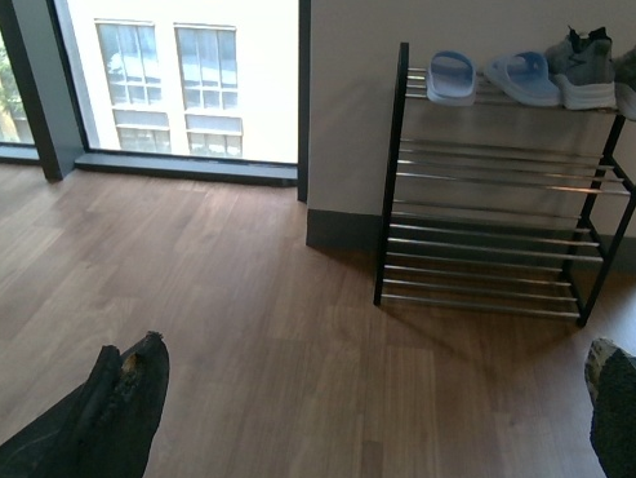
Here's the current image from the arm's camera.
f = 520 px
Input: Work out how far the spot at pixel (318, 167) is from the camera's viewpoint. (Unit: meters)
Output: 1.251
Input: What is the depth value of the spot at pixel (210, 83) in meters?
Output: 1.636
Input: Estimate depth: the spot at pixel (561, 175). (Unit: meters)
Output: 1.167
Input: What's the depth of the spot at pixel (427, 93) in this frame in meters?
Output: 0.923
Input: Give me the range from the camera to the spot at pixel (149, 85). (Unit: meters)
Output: 1.665
